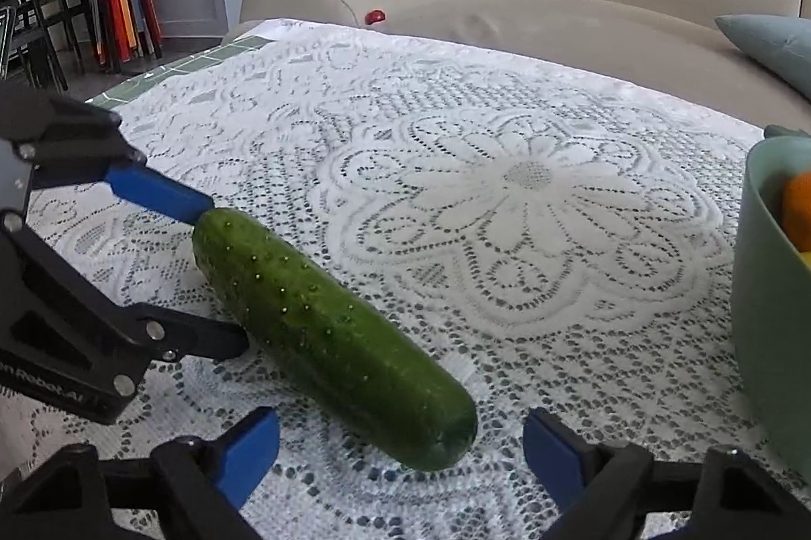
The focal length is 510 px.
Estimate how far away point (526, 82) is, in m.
0.450
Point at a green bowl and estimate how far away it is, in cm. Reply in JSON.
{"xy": [781, 303], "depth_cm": 12.2}
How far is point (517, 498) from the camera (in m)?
0.151
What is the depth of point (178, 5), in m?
2.143
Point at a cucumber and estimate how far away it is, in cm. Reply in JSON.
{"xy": [326, 337], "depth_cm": 15.6}
